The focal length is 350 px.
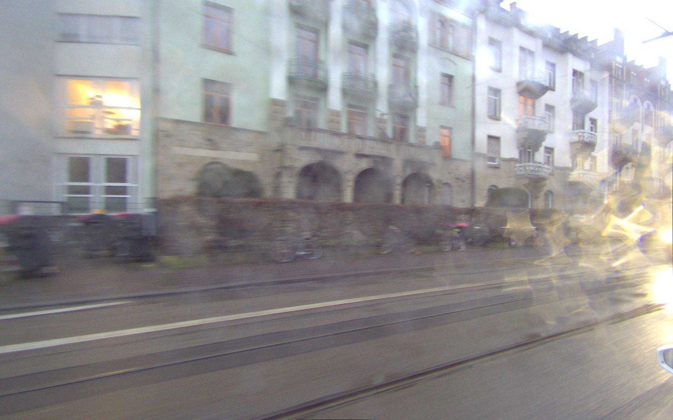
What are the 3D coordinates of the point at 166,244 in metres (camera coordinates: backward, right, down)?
(-9.49, -4.75, 0.83)

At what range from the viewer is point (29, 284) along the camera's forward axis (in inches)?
285

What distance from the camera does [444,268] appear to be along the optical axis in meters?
10.2

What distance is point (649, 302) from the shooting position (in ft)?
20.1

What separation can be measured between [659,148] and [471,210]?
41.0 m

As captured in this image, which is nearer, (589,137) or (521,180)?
(521,180)

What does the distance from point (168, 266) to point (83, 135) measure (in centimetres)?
1203

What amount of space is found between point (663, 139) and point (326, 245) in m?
50.9

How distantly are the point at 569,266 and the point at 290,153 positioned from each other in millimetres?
11299

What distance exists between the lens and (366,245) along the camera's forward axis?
507 inches

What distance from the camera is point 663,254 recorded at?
45.5 feet

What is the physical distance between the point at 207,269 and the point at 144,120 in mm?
8238

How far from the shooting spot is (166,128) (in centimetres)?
1478

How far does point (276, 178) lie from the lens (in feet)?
55.0

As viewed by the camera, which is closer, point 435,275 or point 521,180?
point 435,275

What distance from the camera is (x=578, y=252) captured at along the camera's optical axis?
50.0 feet

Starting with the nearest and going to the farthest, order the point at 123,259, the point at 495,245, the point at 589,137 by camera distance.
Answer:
the point at 123,259 → the point at 495,245 → the point at 589,137

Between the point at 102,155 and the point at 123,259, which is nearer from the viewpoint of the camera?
the point at 123,259

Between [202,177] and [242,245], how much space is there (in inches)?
101

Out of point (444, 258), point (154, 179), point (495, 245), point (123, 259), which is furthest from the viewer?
point (495, 245)

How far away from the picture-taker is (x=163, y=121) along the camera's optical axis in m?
14.7

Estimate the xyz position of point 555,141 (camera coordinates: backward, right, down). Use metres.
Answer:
(-30.44, 19.09, -5.99)

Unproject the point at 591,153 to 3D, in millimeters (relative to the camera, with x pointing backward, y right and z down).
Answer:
(-33689, 24680, -5578)
